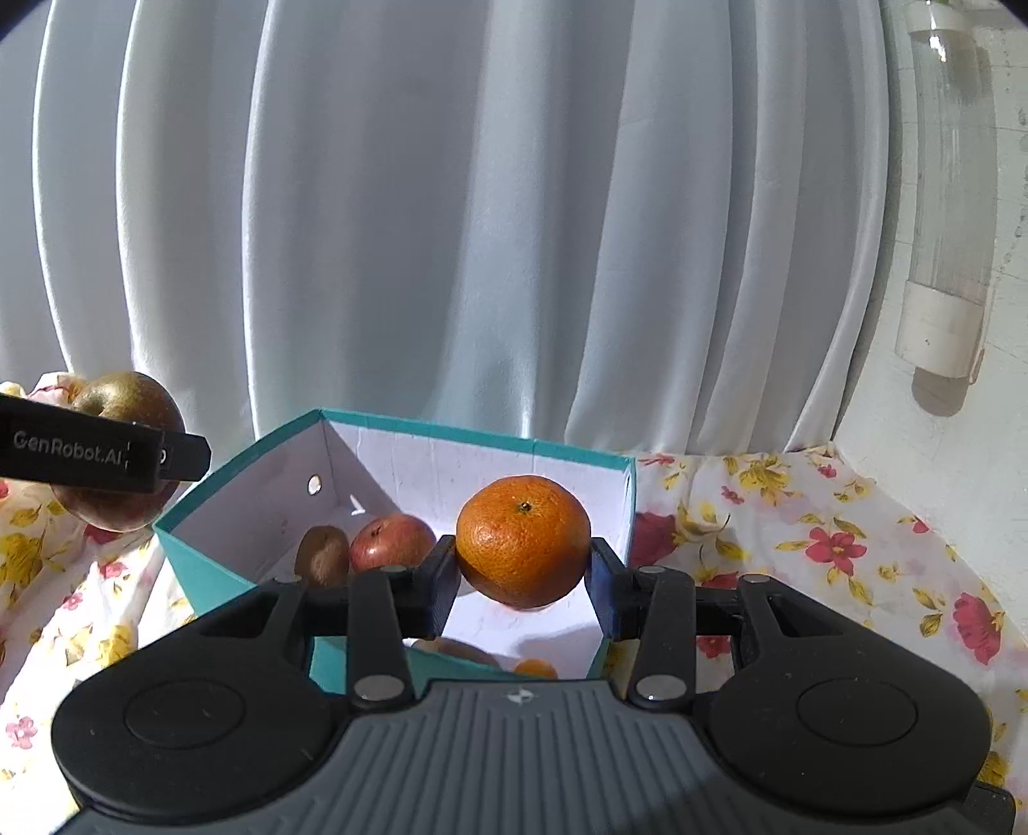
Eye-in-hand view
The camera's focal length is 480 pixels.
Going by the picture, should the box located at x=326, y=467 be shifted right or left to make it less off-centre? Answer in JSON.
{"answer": "right"}
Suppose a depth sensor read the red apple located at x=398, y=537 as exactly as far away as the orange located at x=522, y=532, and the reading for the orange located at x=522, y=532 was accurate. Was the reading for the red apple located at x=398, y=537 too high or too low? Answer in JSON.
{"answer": "too low"}
